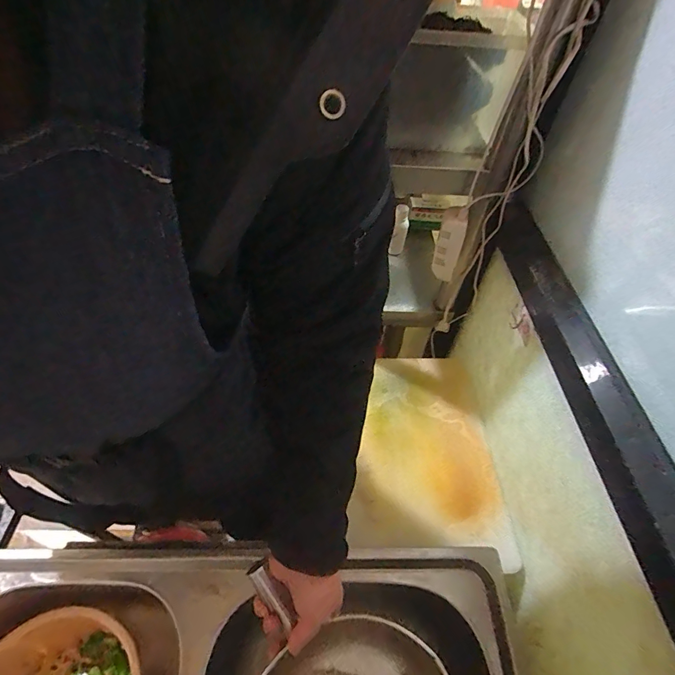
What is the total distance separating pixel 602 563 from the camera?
42.7cm

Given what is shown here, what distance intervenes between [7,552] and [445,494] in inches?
25.09

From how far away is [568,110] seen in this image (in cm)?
49.9

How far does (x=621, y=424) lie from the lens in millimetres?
365

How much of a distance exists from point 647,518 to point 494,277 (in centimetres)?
47.1

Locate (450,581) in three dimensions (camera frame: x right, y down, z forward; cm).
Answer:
(15.1, 32.7, 51.4)

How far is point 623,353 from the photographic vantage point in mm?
407

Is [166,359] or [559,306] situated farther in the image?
[559,306]

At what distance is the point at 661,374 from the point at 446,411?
0.409 m

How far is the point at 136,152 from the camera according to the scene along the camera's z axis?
152 millimetres

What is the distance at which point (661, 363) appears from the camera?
365mm

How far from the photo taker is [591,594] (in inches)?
17.61

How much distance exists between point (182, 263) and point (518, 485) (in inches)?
24.67

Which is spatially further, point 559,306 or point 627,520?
point 559,306

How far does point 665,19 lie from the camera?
0.375 meters

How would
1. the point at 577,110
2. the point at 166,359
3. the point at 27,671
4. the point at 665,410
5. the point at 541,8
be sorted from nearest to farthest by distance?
the point at 166,359
the point at 665,410
the point at 541,8
the point at 577,110
the point at 27,671

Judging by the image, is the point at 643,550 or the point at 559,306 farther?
the point at 559,306

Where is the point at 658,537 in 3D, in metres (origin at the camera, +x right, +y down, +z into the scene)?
(0.266, 0.166, 0.319)

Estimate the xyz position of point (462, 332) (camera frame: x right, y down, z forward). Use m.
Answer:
(0.269, -0.011, 0.828)

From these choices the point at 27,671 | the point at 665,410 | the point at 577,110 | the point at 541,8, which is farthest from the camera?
the point at 27,671

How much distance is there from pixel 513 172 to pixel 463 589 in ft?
1.899

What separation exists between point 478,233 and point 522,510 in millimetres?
452

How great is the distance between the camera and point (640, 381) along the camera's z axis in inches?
15.27
